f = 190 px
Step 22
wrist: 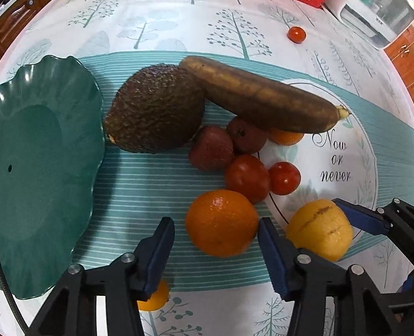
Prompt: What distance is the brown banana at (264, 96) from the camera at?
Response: Approximately 105 mm.

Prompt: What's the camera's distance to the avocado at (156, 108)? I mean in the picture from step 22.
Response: Approximately 100 mm.

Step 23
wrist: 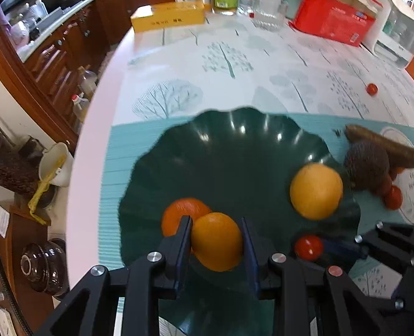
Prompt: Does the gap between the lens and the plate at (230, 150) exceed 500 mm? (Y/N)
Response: N.

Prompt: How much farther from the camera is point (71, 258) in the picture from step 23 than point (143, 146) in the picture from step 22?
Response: 48 mm.

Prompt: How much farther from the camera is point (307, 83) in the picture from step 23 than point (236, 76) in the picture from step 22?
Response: 159 mm.

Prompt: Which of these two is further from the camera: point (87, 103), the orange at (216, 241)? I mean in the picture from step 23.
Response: Point (87, 103).

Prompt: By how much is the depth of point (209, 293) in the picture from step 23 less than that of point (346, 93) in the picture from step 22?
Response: 73 mm.

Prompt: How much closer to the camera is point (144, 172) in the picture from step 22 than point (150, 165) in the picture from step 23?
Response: 41 mm.

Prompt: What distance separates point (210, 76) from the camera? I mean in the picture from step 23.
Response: Approximately 273 mm.

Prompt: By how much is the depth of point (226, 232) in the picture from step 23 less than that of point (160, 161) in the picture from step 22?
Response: 44 mm.

